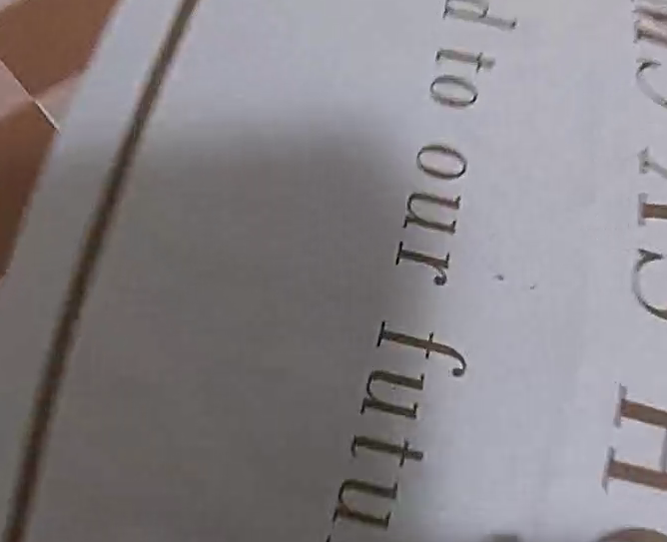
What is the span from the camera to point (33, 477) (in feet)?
0.49

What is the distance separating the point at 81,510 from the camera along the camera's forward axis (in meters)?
0.15

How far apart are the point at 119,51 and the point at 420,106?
0.353 ft

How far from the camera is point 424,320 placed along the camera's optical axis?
0.543 ft

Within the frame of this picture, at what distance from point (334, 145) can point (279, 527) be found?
4.44 inches

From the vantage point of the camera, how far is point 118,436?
15.5 cm

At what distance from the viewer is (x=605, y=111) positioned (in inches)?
7.64

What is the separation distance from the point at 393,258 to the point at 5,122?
14.5 cm

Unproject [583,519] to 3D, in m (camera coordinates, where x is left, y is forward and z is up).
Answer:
(-0.069, 0.145, -0.063)

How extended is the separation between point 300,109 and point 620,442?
0.452 feet

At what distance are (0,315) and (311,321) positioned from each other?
0.313 feet

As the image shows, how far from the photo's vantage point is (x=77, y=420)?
15.6 centimetres

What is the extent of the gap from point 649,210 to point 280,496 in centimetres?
14.4

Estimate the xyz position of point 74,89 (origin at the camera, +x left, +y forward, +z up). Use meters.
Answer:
(0.089, 0.199, 0.068)

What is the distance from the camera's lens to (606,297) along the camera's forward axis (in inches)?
6.63

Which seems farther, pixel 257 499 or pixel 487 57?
pixel 487 57

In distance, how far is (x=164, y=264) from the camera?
0.17m

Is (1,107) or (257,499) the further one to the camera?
(1,107)

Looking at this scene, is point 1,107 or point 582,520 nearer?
point 582,520

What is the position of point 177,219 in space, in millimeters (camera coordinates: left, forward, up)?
(46, 179, 16)

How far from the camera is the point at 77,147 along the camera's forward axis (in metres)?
0.19
